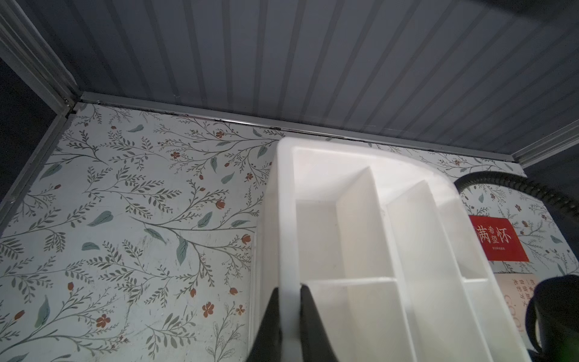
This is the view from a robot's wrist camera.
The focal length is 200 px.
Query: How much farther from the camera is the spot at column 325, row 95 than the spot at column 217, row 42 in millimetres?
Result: Behind the spot at column 217, row 42, at a greater camera distance, sits the spot at column 325, row 95, by 93 mm.
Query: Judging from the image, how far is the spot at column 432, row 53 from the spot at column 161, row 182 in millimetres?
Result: In the real scene, the spot at column 432, row 53 and the spot at column 161, row 182 are separated by 537 mm, point to point.
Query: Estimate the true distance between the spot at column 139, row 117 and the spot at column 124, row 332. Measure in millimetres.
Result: The straight-line distance between the spot at column 139, row 117 and the spot at column 124, row 332 is 347 mm.
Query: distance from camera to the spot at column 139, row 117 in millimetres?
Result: From the lens, the spot at column 139, row 117 is about 407 mm away.
